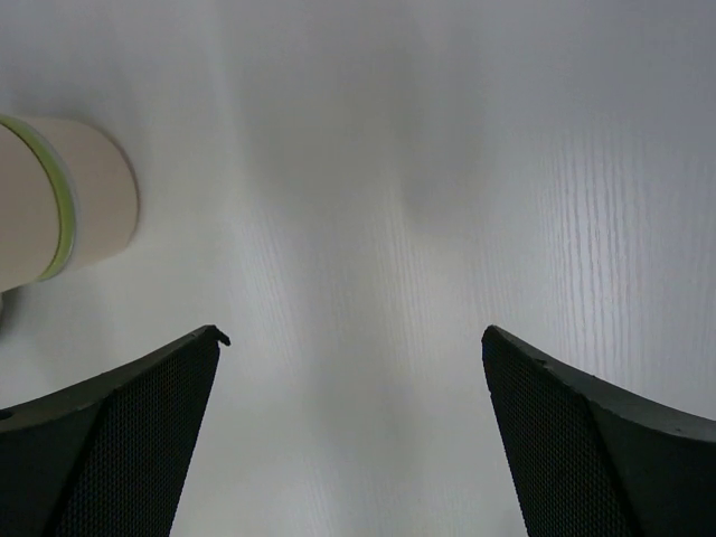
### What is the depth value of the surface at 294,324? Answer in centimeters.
Approximately 34.1cm

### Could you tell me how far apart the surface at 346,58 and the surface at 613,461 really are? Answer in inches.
Approximately 10.5in

